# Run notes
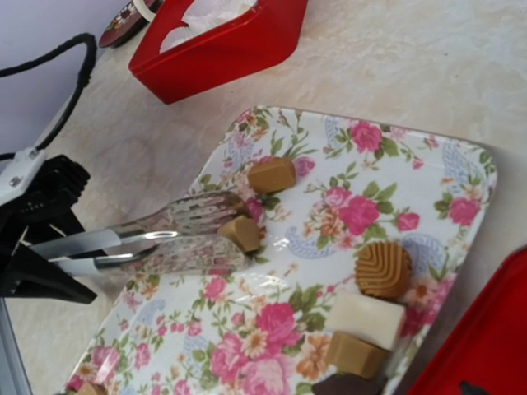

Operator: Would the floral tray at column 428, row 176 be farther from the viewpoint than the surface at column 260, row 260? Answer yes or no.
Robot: No.
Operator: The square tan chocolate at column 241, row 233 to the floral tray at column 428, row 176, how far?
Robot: 11.8 centimeters.
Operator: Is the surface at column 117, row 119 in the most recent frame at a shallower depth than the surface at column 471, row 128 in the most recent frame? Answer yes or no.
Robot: No.
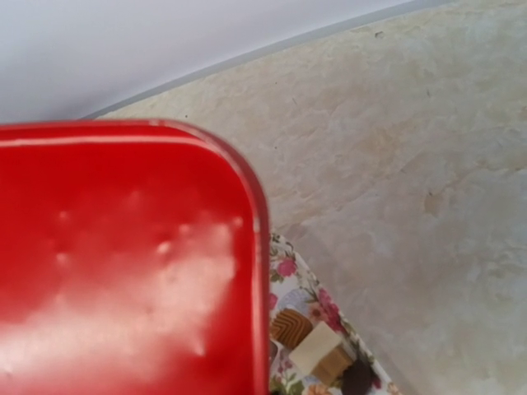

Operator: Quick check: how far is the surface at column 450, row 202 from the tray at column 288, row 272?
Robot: 14.1 centimeters.
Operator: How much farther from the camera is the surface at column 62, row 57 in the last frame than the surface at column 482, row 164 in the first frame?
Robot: 35.8 centimeters.
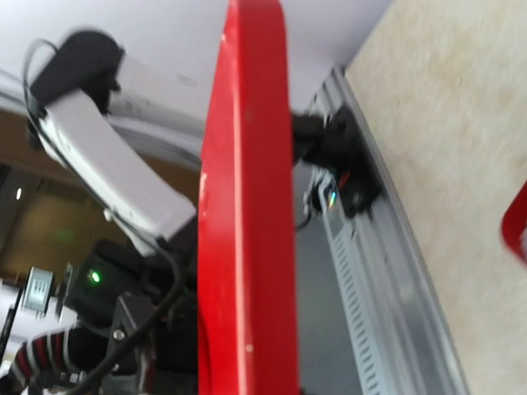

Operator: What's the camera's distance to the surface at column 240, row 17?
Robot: 9.2 centimeters.
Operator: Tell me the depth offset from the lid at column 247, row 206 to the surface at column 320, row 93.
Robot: 68.0 centimeters.
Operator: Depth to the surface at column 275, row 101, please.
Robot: 8.8 centimeters.
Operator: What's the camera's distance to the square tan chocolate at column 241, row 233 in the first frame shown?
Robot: 26.3 centimeters.
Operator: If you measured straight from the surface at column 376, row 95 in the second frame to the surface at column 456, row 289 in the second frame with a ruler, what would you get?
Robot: 20.2 centimeters.
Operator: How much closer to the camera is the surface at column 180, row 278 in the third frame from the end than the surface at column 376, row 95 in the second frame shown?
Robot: 9.0 centimeters.
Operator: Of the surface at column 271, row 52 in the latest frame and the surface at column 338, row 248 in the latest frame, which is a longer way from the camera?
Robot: The surface at column 338, row 248 in the latest frame.
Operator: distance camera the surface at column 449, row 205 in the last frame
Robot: 41.1 centimeters.
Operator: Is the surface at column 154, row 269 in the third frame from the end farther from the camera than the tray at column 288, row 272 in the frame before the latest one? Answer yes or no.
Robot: No.
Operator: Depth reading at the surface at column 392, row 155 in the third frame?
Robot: 52.1 centimeters.
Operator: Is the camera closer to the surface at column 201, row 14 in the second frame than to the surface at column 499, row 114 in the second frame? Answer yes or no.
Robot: No.
